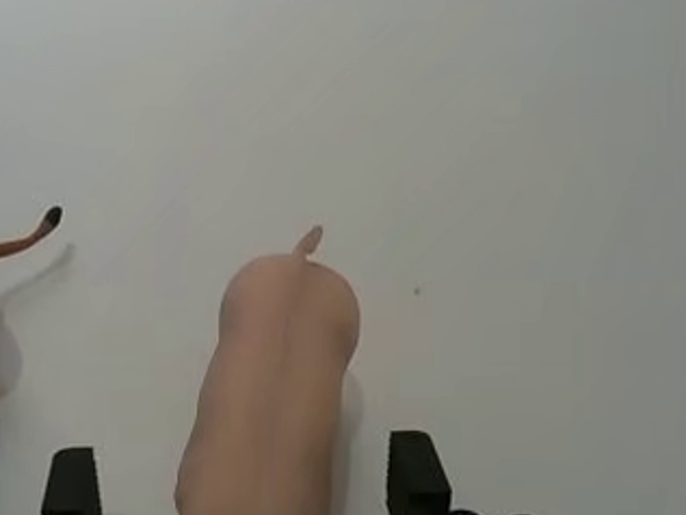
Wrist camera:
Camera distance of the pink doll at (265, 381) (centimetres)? 16 centimetres
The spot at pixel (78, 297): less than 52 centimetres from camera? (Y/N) Y
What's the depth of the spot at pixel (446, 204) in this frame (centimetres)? 27 centimetres
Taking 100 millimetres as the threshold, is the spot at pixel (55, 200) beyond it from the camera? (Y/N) Y
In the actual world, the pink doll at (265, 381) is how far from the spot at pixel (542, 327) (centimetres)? 10 centimetres
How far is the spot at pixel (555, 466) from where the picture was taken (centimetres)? 21 centimetres
